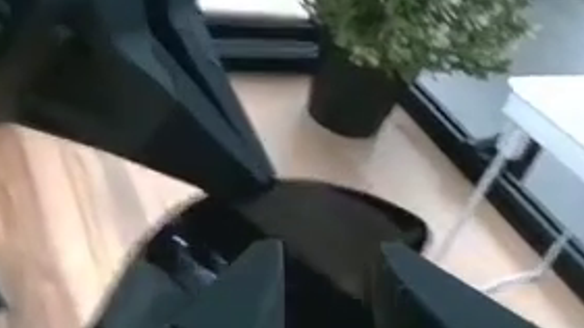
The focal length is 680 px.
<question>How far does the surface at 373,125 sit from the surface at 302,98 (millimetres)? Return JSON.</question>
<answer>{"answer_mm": 68}</answer>
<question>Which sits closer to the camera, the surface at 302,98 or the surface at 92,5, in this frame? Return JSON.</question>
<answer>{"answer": "surface at 92,5"}</answer>
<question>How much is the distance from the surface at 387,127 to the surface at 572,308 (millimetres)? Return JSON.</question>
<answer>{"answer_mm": 204}</answer>
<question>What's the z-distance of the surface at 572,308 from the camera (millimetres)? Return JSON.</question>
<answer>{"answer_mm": 450}</answer>
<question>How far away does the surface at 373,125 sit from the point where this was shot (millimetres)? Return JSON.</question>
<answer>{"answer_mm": 539}</answer>
